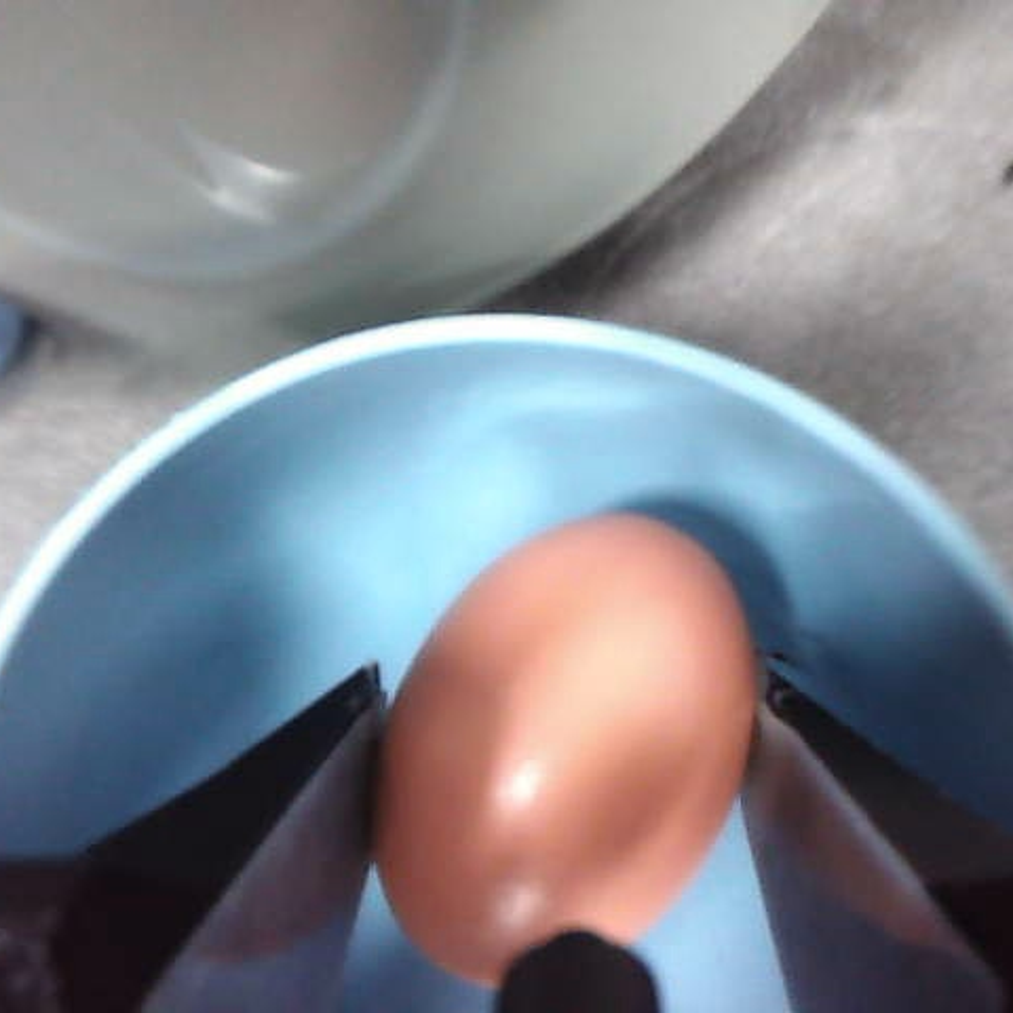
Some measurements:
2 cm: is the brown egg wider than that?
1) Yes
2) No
1)
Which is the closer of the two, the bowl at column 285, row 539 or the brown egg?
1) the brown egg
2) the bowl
1)
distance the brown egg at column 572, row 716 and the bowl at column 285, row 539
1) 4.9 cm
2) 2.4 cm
1)
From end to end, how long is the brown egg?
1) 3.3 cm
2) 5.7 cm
2)
